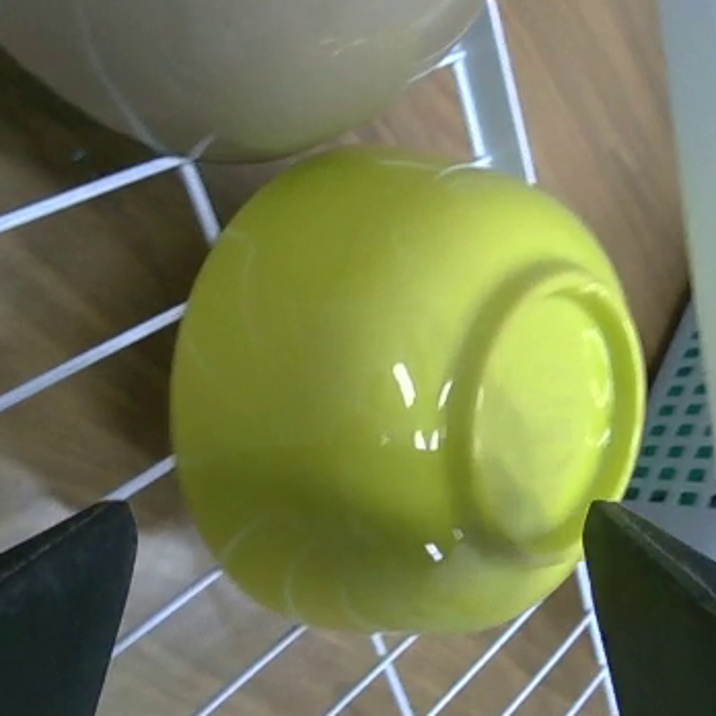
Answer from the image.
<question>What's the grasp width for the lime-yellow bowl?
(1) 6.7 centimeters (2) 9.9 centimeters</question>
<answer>(2)</answer>
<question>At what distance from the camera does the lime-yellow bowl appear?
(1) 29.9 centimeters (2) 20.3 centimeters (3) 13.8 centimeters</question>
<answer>(3)</answer>
